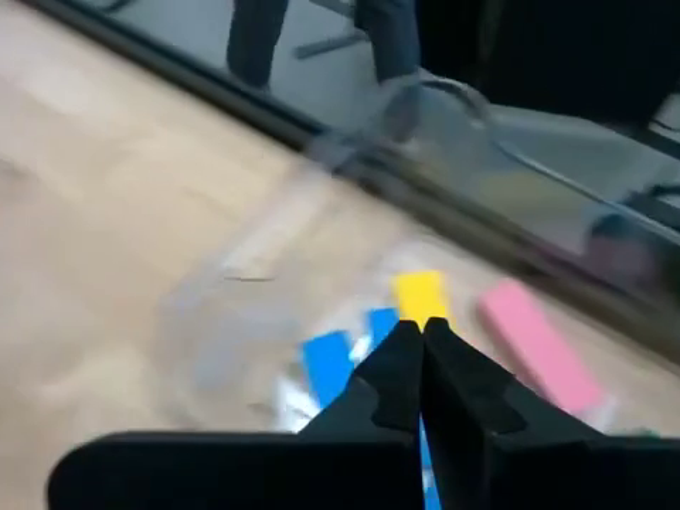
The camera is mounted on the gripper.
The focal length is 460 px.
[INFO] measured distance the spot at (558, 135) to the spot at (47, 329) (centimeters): 141
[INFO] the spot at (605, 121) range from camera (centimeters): 131
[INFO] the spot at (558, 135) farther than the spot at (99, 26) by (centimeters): 98
